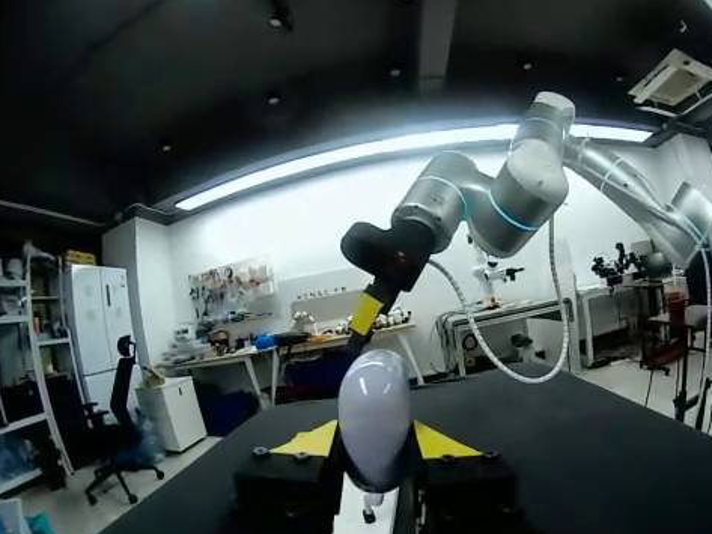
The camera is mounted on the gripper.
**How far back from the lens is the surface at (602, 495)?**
6.2 in

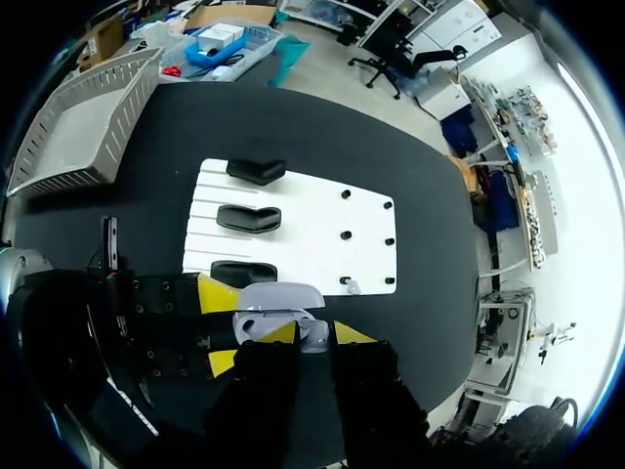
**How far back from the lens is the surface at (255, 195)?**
9.4 in

